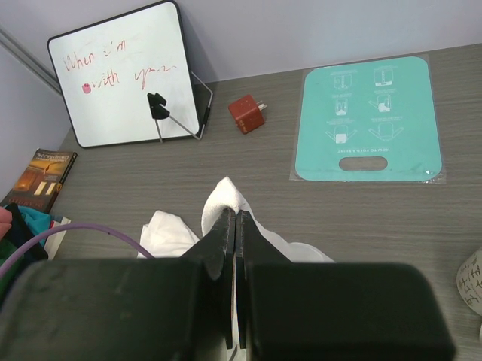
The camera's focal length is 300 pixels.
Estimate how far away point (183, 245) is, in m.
0.566
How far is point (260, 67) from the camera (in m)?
0.732
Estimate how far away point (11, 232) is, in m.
0.593
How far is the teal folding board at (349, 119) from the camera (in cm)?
56.0
